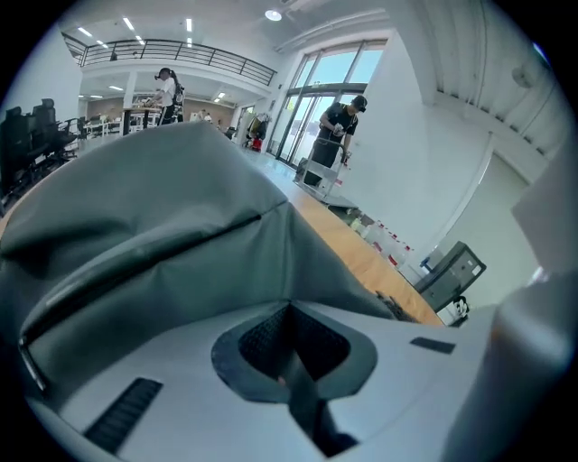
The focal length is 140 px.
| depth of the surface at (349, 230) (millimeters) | 382 |
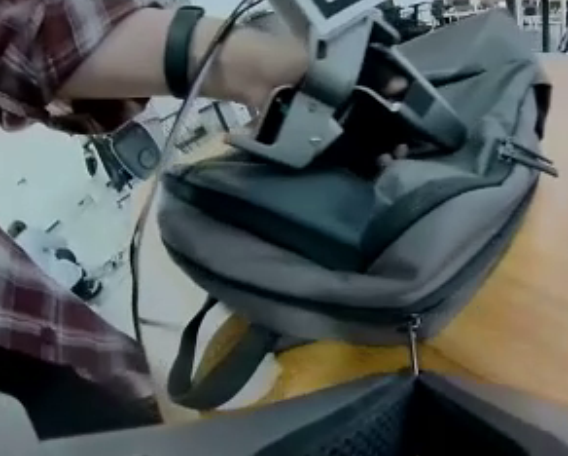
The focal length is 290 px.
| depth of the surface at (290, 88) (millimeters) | 202 |
